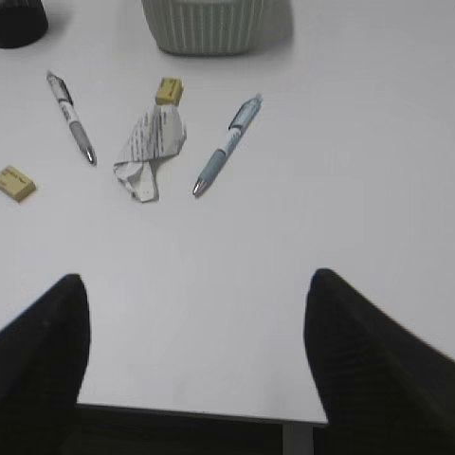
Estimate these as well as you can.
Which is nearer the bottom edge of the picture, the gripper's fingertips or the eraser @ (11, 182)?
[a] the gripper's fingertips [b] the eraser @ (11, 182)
a
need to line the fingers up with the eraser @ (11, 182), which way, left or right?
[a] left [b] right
a
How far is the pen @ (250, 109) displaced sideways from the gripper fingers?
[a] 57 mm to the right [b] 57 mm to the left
a
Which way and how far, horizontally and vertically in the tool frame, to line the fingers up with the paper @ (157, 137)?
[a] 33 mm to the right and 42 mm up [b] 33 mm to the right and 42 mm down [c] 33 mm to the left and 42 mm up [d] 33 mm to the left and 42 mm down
d
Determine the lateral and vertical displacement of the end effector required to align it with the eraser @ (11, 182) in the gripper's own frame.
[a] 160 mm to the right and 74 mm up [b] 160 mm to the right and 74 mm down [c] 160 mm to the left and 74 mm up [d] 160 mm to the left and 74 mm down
d
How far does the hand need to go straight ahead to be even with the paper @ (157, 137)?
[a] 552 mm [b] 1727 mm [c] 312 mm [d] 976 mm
c
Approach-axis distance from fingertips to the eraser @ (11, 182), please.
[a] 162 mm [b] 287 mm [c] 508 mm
b
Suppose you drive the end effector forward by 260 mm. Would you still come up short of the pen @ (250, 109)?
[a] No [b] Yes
b
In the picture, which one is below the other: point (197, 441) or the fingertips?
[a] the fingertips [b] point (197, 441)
b
